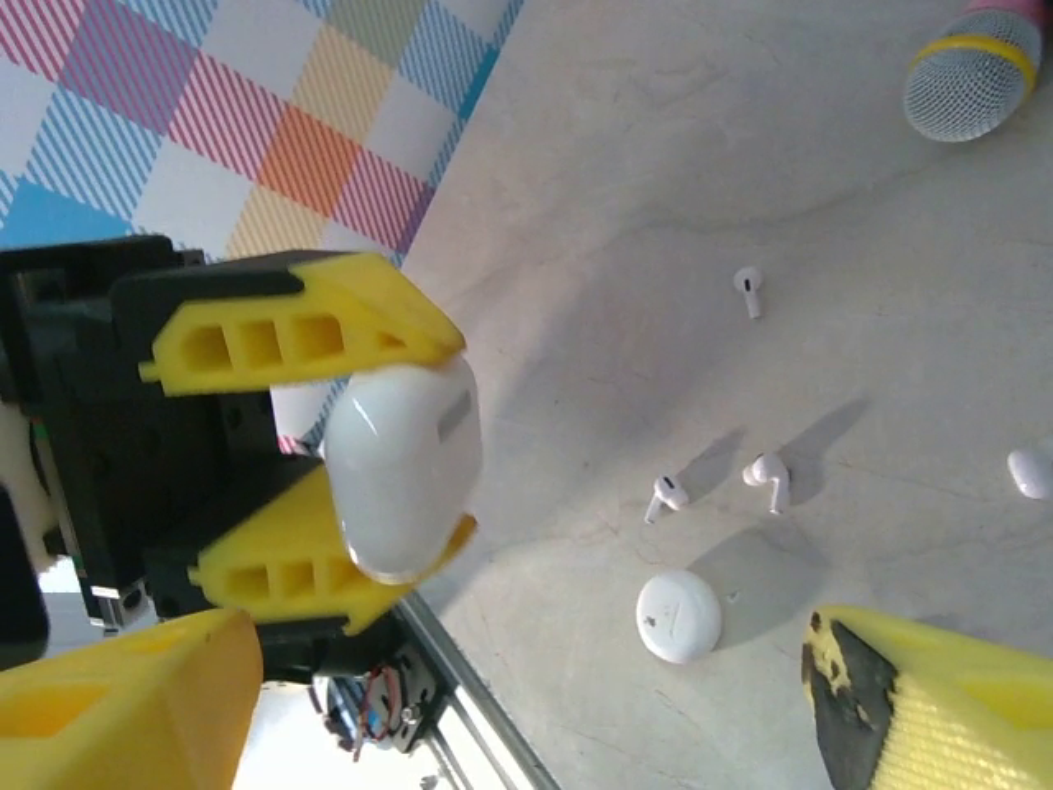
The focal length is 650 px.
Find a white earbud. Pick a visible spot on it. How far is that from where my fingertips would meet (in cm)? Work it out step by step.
Where the fingertips would meet: pixel (529, 641), depth ≈ 9.3 cm
White earbud: pixel (765, 469), depth ≈ 34.4 cm
Ahead = object depth − fingertip depth = 34.4 − 9.3 = 25.1 cm
Right of the fingertips ≈ 13.0 cm
Down from the fingertips ≈ 0.4 cm
Distance = √(ahead² + right² + down²) = √(25.1² + 13.0² + 0.4²) = 28.3 cm
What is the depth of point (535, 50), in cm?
64.7
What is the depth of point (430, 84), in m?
0.729
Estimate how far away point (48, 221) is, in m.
0.580
